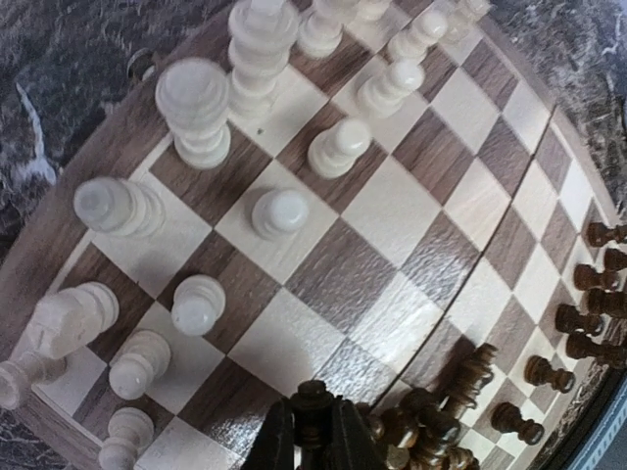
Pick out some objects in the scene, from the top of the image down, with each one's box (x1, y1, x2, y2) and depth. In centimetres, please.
wooden chess board: [0, 0, 617, 470]; 12.6 cm
white chess piece: [228, 0, 299, 118]; 6.1 cm
white chess piece: [297, 0, 360, 59]; 10.0 cm
white chess piece: [387, 10, 449, 63]; 9.9 cm
white chess piece: [155, 58, 231, 169]; 5.9 cm
white chess piece: [357, 60, 424, 118]; 10.7 cm
white chess piece: [308, 118, 372, 179]; 9.2 cm
white chess piece: [73, 177, 165, 238]; 6.1 cm
white chess piece: [252, 189, 310, 241]; 8.4 cm
white chess piece: [171, 275, 225, 336]; 8.0 cm
white chess piece: [26, 282, 120, 359]; 6.4 cm
white chess piece: [109, 330, 171, 400]; 8.8 cm
white chess piece: [99, 407, 154, 470]; 8.8 cm

